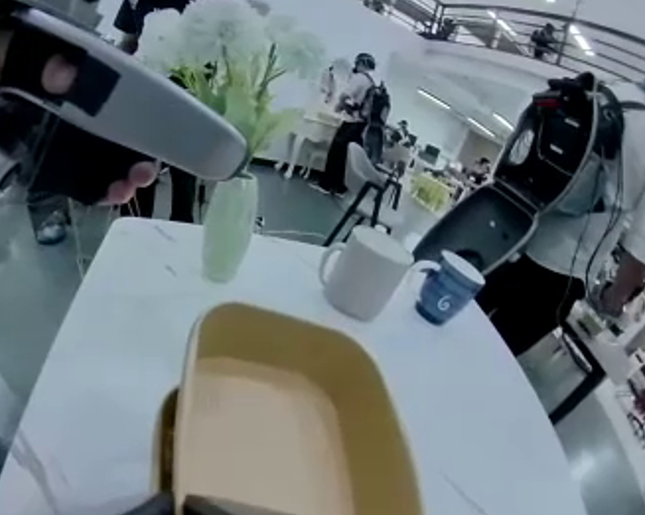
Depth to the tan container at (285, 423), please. It's 147 mm away.
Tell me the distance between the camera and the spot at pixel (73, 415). I'd estimate 140 mm.
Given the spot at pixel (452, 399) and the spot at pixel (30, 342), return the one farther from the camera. The spot at pixel (30, 342).
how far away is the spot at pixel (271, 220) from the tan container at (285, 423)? Somewhere around 2605 mm.
